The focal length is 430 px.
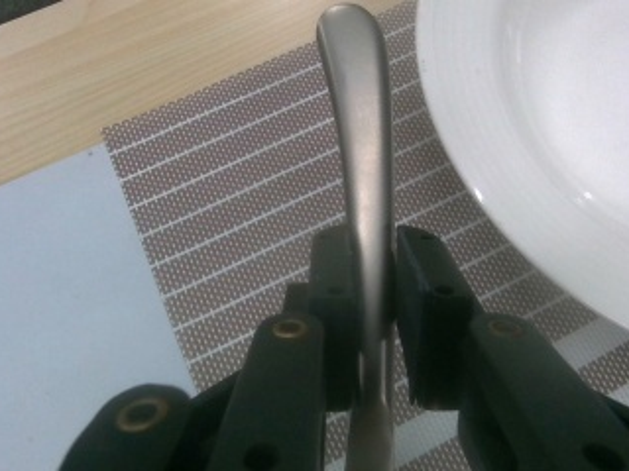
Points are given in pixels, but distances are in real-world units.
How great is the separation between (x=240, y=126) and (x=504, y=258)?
0.114m

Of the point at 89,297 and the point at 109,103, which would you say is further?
the point at 109,103

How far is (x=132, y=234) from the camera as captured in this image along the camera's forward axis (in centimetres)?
16.4

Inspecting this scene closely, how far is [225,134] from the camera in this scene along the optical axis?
6.81 inches

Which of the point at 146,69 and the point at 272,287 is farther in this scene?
the point at 146,69

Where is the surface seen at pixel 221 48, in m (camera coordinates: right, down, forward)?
(-0.044, -0.089, 0.203)

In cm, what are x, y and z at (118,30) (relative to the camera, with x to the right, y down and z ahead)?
(-9.5, -10.0, 21.1)

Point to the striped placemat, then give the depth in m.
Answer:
(240, 187), 0.167 m

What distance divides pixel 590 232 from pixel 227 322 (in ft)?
0.408

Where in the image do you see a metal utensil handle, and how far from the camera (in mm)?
(360, 157), 95 mm

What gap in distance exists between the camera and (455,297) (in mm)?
72

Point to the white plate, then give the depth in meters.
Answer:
(604, 148), 0.157 meters

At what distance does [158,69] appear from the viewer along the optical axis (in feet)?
0.664

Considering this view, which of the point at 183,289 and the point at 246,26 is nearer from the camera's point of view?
the point at 183,289

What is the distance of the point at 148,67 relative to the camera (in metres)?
0.203

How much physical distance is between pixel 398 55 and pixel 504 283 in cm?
10.3

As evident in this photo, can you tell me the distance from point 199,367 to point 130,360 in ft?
0.081

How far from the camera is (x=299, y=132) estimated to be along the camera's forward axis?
171 millimetres

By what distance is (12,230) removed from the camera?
0.167 metres

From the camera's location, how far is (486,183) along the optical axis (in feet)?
0.416
